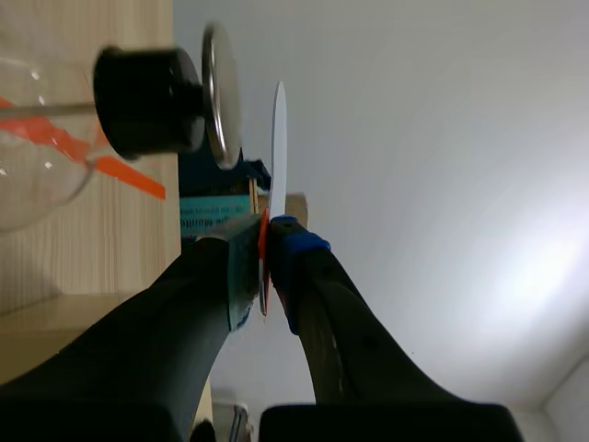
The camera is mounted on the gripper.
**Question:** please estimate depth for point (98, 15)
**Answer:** Depth: 34.8 cm.

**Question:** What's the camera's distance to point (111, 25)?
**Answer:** It's about 37.5 cm away.

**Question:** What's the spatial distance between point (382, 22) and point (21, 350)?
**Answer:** About 95.2 cm.

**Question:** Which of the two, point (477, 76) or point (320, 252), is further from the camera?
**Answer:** Point (477, 76) is deeper.

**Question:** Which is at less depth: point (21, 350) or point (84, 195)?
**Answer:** Should be point (21, 350).

